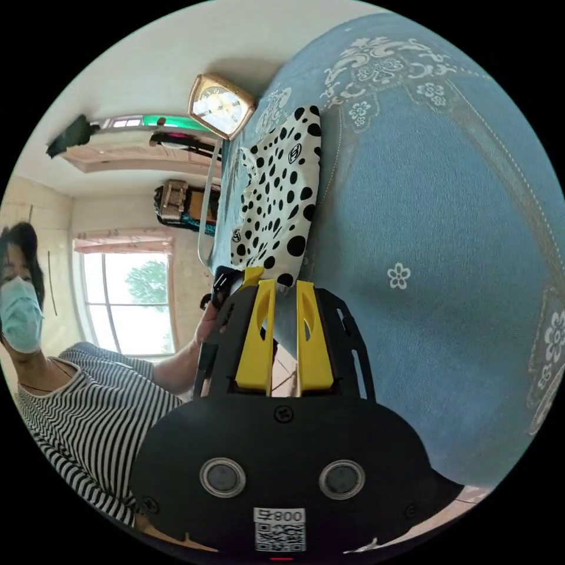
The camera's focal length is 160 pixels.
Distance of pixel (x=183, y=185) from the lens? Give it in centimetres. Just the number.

180.3

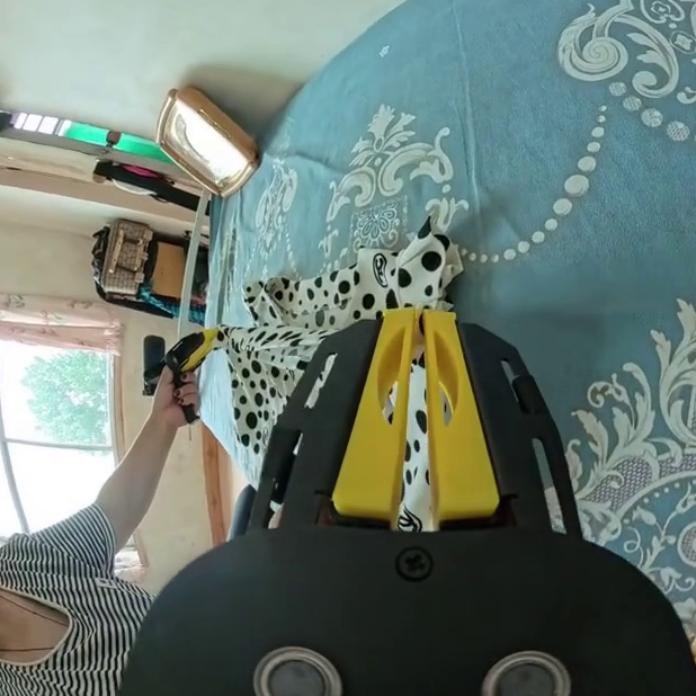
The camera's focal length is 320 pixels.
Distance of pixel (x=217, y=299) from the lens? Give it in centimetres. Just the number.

113.3

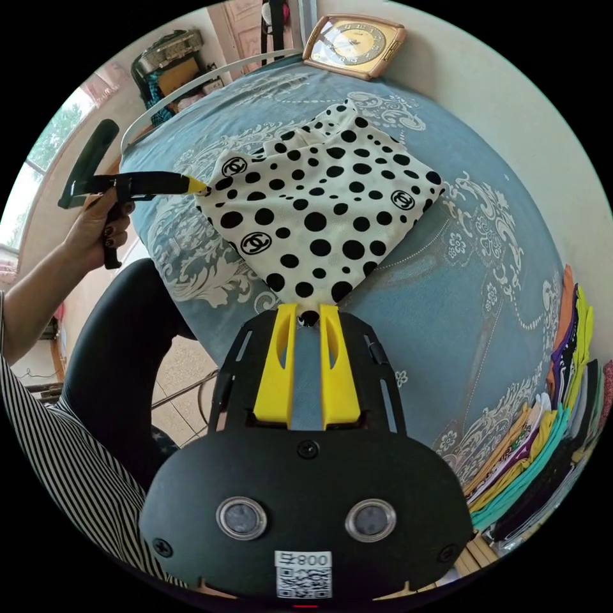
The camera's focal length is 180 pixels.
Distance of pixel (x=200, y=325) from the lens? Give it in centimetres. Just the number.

24.7

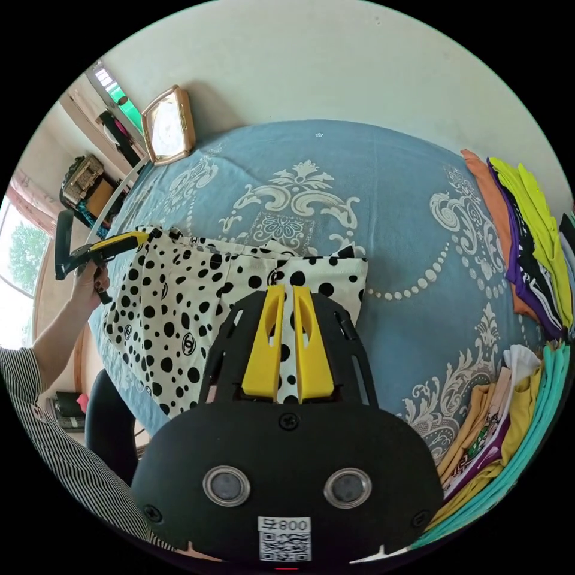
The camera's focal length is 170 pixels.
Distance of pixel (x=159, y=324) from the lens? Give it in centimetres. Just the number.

28.2

